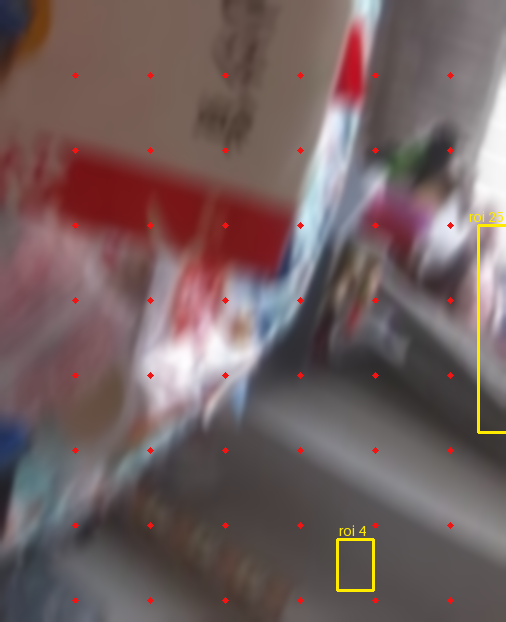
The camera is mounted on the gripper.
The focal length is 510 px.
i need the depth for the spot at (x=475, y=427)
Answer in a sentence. It's 1.56 m away.
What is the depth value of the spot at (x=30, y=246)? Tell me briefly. Roughly 0.22 m.
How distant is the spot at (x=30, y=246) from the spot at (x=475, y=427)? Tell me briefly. About 1.65 m, straight-line.
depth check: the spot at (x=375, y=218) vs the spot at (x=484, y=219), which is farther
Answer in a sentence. That's the spot at (x=484, y=219).
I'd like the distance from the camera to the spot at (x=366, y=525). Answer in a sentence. I'd say 1.60 m.
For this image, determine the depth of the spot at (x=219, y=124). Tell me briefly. Roughly 0.16 m.
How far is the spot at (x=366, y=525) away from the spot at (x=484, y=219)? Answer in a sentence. That's roughly 1.18 m.
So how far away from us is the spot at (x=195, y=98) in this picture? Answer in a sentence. Its depth is about 0.16 m.
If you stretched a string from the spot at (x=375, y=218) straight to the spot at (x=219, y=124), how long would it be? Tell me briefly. Close to 1.20 m.
